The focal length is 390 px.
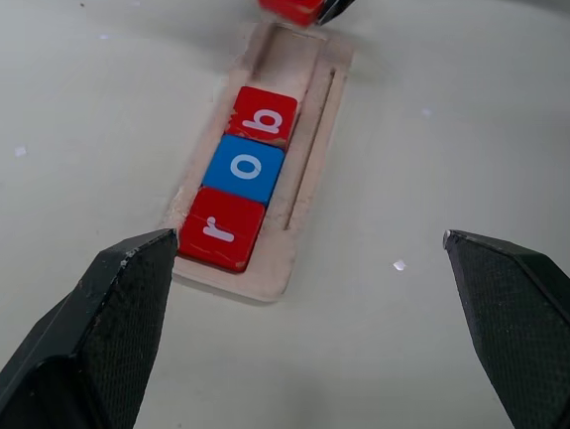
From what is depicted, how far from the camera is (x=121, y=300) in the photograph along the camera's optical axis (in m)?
0.068

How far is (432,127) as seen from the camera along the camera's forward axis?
0.714 feet

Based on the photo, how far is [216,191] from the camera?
0.175 m

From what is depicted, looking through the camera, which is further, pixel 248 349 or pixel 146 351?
pixel 248 349

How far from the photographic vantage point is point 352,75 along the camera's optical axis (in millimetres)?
229

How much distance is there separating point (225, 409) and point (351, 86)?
0.177m

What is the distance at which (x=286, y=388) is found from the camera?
15.1 centimetres

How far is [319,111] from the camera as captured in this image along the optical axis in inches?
8.31

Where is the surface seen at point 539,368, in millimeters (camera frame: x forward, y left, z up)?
(67, -44, -26)

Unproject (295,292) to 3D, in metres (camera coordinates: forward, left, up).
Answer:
(0.169, -0.005, -0.034)

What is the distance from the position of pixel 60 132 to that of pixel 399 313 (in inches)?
7.22

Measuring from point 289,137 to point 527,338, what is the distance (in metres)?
0.148

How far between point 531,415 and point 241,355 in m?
0.108

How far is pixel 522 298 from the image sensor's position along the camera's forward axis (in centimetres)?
7.2

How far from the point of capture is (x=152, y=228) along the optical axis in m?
0.175

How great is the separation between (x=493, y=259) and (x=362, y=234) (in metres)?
0.103

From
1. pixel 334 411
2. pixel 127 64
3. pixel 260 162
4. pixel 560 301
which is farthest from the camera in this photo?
pixel 127 64

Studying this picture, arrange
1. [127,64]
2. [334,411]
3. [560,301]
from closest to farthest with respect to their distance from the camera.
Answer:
[560,301] < [334,411] < [127,64]

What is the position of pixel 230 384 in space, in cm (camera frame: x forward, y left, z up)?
(14.9, 2.1, -6.6)

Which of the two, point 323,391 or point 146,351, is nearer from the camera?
point 146,351

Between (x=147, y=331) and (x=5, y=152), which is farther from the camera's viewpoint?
(x=5, y=152)

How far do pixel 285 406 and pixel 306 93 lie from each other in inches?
6.12

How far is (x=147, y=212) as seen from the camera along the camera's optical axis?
17.9cm
